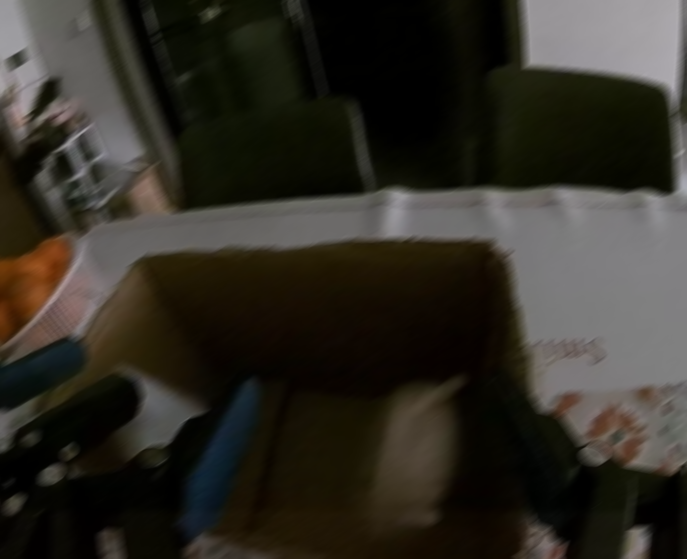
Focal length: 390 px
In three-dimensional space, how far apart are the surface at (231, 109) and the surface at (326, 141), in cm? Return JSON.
{"result_cm": 112}
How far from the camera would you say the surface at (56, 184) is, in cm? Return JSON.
{"result_cm": 151}
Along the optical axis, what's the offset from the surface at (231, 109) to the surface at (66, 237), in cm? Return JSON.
{"result_cm": -93}
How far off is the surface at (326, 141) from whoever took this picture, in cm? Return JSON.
{"result_cm": 55}
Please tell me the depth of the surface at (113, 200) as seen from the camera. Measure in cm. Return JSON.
{"result_cm": 152}
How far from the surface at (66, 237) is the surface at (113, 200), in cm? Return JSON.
{"result_cm": 119}
